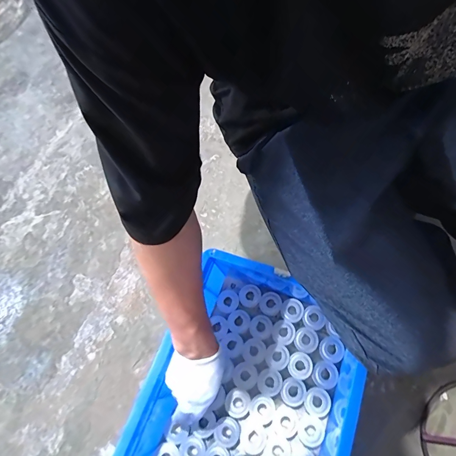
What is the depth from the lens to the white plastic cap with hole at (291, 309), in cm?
58.6
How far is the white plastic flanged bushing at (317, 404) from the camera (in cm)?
52.6
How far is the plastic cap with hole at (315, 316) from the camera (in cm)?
58.0
